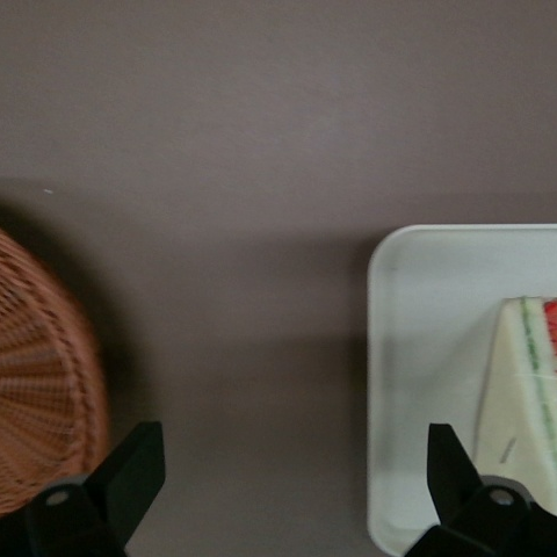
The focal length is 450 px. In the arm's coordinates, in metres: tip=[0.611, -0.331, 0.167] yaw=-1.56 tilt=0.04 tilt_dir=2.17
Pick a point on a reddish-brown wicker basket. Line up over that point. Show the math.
Reddish-brown wicker basket: pixel (31, 388)
Spot straight below the gripper: (323, 313)
Offset right in the picture: about -0.215 m
Offset up in the picture: about -0.052 m
Picture right, in the arm's axes = (cos(yaw), sin(yaw)) = (cos(-1.56), sin(-1.56)) = (0.011, -1.000)
Picture up, in the arm's axes = (-sin(yaw), cos(yaw)) = (1.000, 0.011)
Move = offset right * picture right + offset up * picture up = -0.215 * (0.011, -1.000) + (-0.052) * (1.000, 0.011) = (-0.054, 0.214) m
Target = tip + move = (0.611, -0.331) + (-0.054, 0.214) = (0.557, -0.117) m
Distance to move = sqrt((-0.054)^2 + 0.214^2) = 0.221 m
Already lined up (within 0.02 m)? 0.221 >= 0.02, so no
